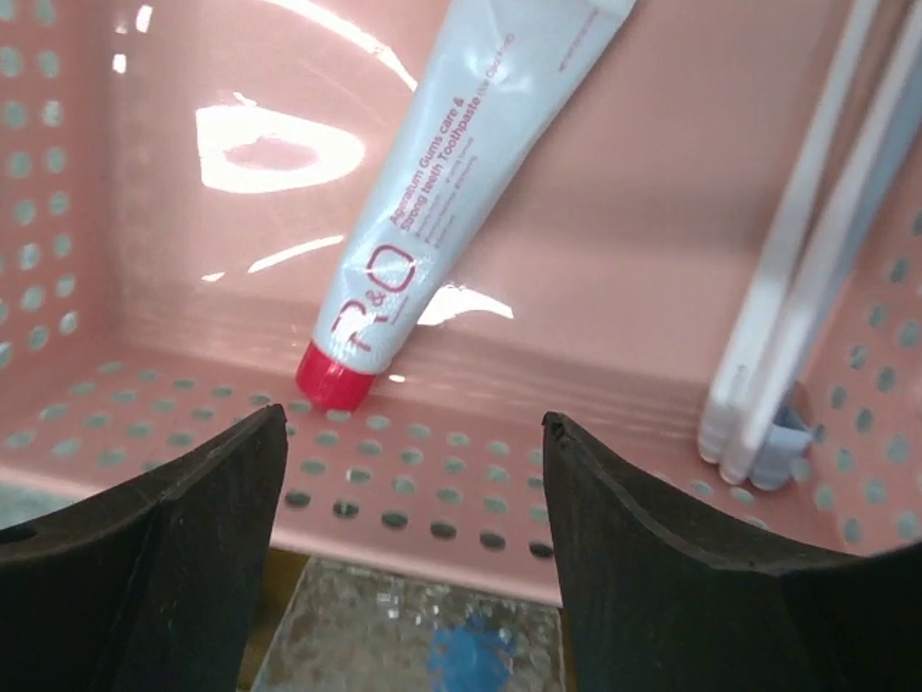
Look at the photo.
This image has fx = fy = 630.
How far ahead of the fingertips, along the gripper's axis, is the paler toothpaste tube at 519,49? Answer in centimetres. 10.2 cm
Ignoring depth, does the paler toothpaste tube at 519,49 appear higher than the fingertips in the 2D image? yes
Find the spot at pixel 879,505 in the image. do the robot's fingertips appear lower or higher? higher
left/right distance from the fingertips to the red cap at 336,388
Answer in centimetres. 2.9 cm left
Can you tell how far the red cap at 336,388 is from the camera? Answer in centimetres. 21.9 cm
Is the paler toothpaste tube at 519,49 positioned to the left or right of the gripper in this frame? right
